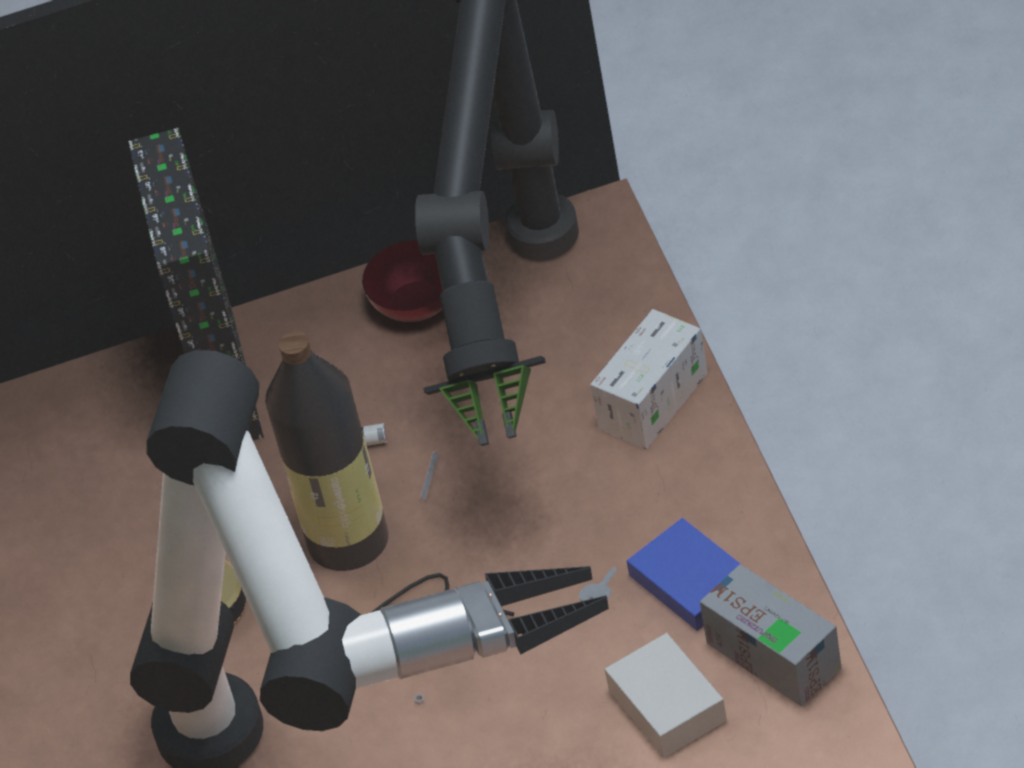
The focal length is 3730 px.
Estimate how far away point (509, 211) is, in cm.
418.7
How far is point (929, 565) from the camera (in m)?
4.639
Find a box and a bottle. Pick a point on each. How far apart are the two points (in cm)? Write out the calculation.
Box: at (649, 379), depth: about 393.7 cm
Bottle: at (325, 458), depth: about 378.6 cm
Difference across the image: about 34.4 cm
Depth difference = 393.7 - 378.6 = 15.1 cm
Straight-line distance = sqrt(difference across the image^2 + depth difference^2) = sqrt(34.4^2 + 15.1^2) = 37.6 cm
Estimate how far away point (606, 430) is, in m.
3.991
